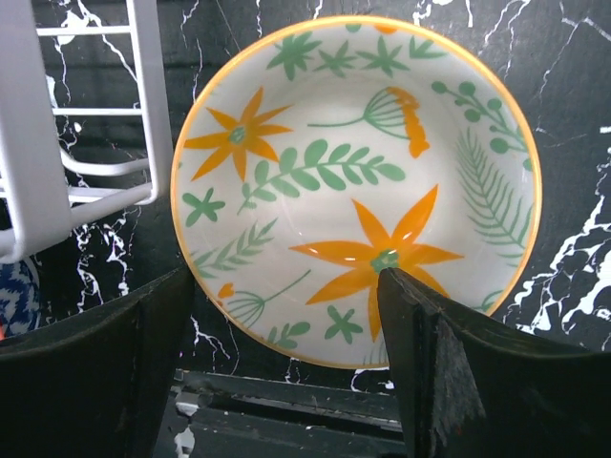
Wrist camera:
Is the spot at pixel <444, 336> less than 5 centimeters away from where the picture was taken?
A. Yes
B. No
B

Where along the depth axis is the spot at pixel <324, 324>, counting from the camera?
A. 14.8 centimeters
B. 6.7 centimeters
A

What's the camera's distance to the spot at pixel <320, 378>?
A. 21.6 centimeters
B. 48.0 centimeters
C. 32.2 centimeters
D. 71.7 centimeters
A

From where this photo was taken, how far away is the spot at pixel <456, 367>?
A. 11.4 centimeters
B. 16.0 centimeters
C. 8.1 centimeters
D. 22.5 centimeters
C

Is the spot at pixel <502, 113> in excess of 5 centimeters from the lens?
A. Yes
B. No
A

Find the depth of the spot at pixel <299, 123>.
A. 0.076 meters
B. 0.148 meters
B

